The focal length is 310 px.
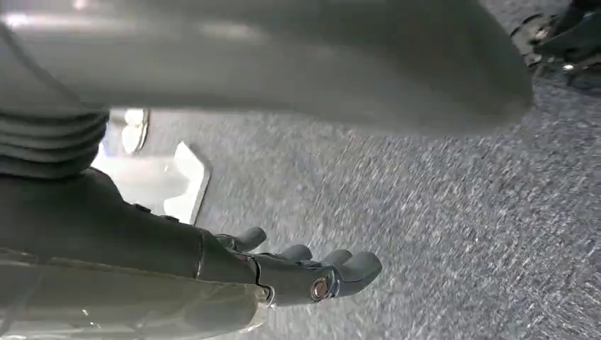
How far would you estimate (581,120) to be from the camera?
0.469 m

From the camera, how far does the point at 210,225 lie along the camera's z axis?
128.0 centimetres

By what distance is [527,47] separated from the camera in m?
0.517

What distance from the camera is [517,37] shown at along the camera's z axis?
52.9cm

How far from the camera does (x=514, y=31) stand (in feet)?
1.769

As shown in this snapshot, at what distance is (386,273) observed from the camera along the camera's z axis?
2.247 feet
